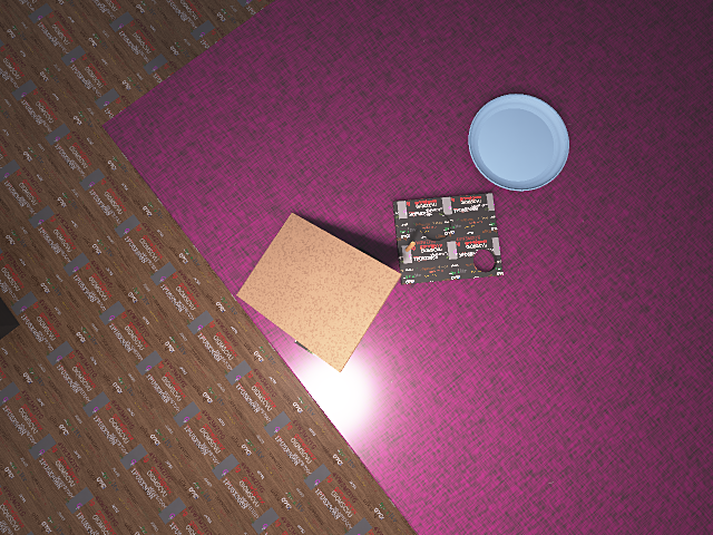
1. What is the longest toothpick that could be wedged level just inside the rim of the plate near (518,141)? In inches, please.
5.1 inches
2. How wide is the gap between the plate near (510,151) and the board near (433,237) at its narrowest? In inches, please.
0.4 inches
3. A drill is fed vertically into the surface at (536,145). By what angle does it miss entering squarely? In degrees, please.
0°
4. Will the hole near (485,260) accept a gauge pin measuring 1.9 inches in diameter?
nope
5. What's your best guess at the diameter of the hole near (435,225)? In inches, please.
1.6 inches
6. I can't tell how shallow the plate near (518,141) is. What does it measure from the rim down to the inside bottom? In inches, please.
0.3 inches
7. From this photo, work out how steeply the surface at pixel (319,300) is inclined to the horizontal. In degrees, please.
20°
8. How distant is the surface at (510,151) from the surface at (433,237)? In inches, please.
6.2 inches
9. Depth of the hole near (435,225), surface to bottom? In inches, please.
0.3 inches
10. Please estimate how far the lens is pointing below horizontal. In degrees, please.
84°
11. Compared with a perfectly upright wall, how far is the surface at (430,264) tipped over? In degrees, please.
90°
